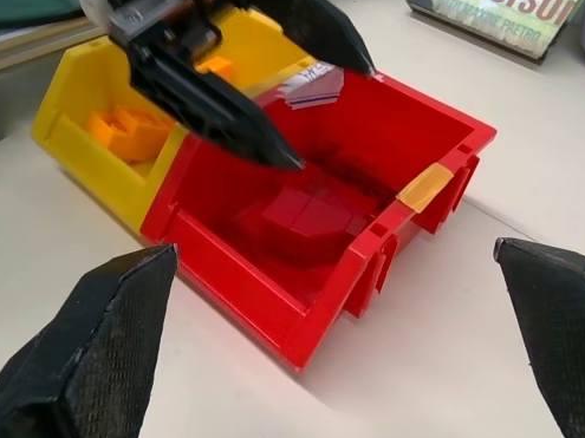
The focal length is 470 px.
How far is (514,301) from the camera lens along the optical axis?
98 millimetres

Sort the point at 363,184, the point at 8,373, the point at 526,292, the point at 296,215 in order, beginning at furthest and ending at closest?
the point at 363,184 → the point at 296,215 → the point at 526,292 → the point at 8,373

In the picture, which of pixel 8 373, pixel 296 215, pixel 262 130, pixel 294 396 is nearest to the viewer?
pixel 8 373

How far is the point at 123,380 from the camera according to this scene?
73mm

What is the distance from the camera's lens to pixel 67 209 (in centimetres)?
30.1

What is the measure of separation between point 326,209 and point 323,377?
0.099 m

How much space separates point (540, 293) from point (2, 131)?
0.366m

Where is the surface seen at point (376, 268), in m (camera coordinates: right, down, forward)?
(0.040, 0.023, 0.221)

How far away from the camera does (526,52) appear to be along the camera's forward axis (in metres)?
0.504

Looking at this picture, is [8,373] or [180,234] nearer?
[8,373]

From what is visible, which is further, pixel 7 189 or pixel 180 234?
pixel 7 189

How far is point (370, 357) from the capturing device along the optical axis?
254 mm

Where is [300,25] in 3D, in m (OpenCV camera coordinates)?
(0.004, -0.098, 0.234)

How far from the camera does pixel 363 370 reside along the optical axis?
0.814 ft

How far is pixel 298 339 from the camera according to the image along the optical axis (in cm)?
21.9

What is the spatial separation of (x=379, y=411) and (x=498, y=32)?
17.47 inches

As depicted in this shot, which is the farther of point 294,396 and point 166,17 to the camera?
point 294,396

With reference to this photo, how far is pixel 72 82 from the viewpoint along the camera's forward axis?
0.290 meters

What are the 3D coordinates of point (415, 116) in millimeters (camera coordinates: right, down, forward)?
(78, -65, 296)

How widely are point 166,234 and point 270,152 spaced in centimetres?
9.6

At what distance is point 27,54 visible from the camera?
1.058 feet

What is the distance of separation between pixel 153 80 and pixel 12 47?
20.2 centimetres
